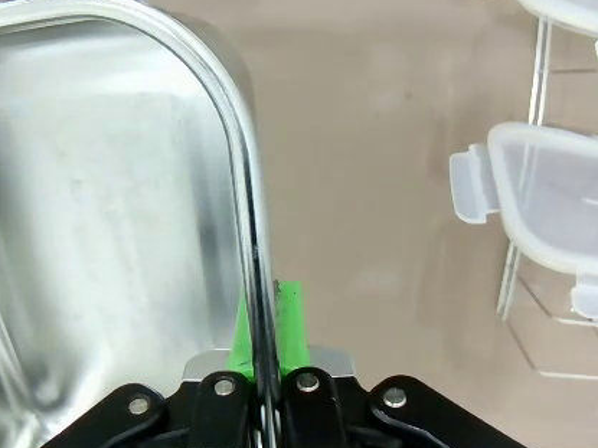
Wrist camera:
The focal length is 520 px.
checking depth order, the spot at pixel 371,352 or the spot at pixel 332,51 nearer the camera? the spot at pixel 332,51
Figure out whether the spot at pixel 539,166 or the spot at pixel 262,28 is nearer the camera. the spot at pixel 539,166
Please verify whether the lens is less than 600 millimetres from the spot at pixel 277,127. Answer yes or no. yes
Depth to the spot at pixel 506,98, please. roughly 357 millimetres
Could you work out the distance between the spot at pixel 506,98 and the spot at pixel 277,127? roughly 172 millimetres
